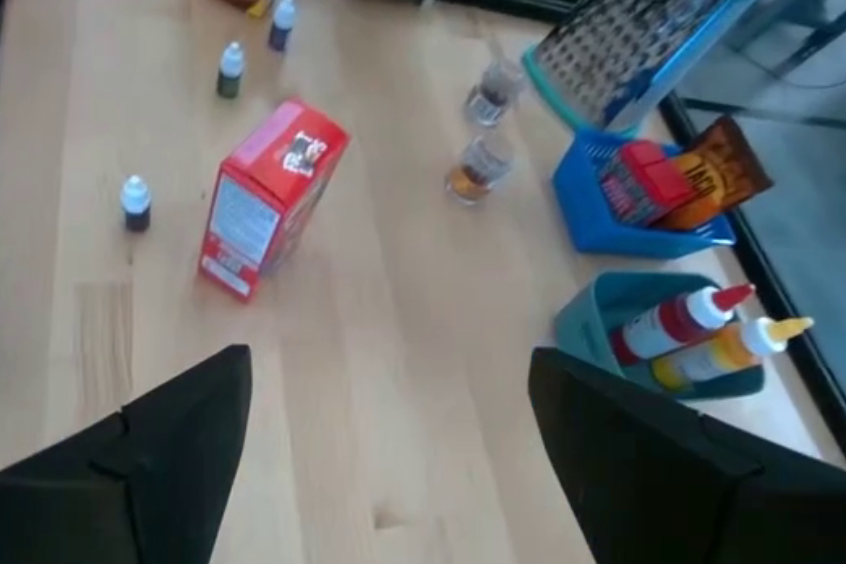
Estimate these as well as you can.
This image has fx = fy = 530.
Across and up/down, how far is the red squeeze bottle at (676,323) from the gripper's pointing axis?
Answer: right 235 millimetres, then down 112 millimetres
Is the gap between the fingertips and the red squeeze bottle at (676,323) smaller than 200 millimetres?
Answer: no
